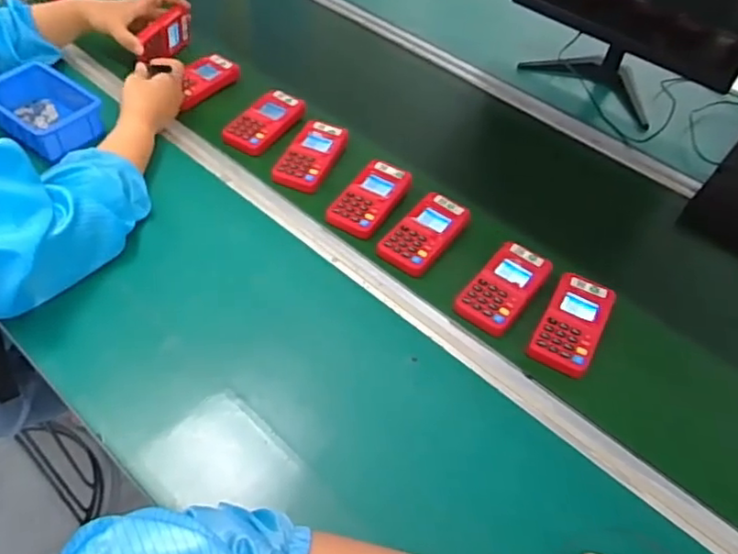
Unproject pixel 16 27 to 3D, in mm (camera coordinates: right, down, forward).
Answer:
(-485, -344, 835)

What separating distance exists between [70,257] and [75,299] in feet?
0.188

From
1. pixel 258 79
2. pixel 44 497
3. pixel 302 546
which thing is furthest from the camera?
pixel 258 79

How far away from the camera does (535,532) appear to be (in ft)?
1.720

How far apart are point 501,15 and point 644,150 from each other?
4.485ft

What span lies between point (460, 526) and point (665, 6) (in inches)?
51.25

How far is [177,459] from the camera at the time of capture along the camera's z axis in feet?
1.783

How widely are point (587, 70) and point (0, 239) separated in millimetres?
924

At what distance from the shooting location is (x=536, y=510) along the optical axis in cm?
53.8

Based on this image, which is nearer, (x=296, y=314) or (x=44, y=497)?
(x=296, y=314)

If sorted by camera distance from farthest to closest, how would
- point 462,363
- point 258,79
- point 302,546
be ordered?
point 258,79, point 462,363, point 302,546

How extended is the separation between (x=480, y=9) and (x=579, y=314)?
71.13 inches

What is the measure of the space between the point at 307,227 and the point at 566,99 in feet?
1.801

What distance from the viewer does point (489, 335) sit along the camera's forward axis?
0.664 m

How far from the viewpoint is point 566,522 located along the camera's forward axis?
21.00 inches

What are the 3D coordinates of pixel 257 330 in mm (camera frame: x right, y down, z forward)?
(-123, 59, 670)

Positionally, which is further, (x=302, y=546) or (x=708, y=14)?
(x=708, y=14)

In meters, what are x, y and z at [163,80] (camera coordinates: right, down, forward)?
(-0.264, -0.253, 0.783)

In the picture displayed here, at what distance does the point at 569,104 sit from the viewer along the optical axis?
3.382 feet

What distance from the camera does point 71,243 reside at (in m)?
0.612

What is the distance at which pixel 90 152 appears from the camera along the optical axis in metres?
0.688

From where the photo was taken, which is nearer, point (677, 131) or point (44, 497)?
point (677, 131)

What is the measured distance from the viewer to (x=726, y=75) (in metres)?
0.947
